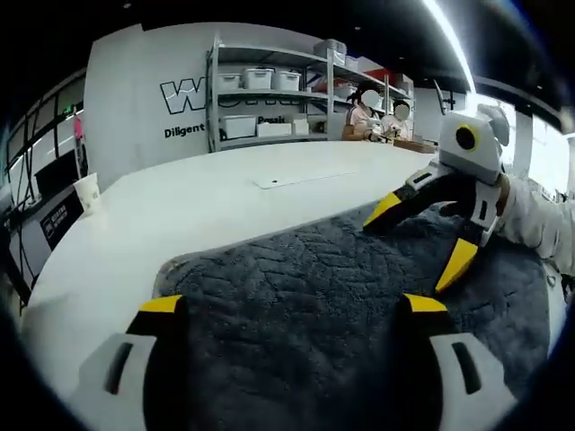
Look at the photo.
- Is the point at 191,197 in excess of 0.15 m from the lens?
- yes
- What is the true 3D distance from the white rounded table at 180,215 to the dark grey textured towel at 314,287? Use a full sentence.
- Taking depth into account, the white rounded table at 180,215 and the dark grey textured towel at 314,287 are 0.207 m apart.
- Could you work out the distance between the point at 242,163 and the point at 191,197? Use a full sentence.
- The actual distance between the point at 242,163 and the point at 191,197 is close to 0.251 m.
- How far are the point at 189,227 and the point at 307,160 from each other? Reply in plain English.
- Straight-line distance, the point at 189,227 to the point at 307,160: 0.403 m.
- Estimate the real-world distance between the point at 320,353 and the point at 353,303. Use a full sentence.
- The segment joining the point at 320,353 and the point at 353,303 has a length of 0.043 m.
